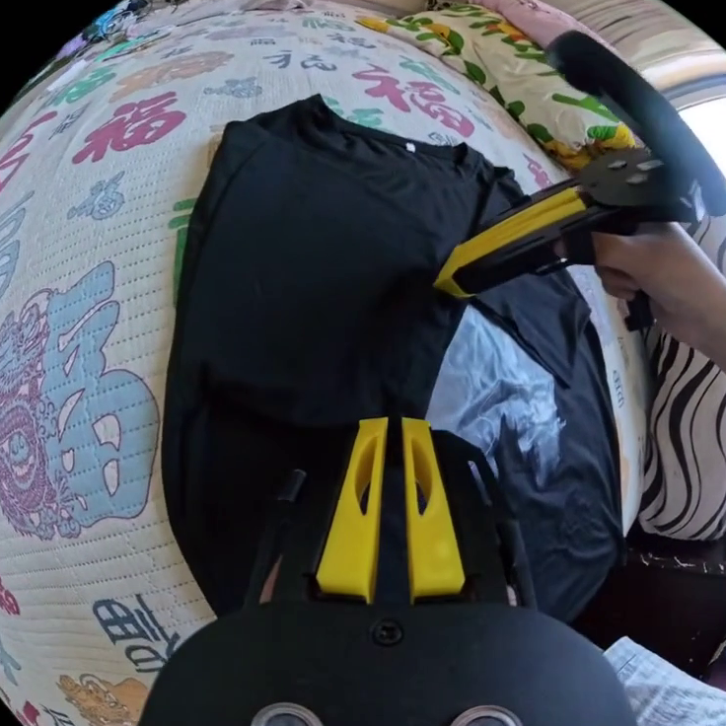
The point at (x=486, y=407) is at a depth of 22.1 cm.
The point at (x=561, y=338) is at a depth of 28.5 cm.
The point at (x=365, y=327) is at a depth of 19.6 cm.
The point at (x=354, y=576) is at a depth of 5.4 cm.
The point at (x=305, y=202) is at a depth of 20.5 cm.
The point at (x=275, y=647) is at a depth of 3.4 cm.
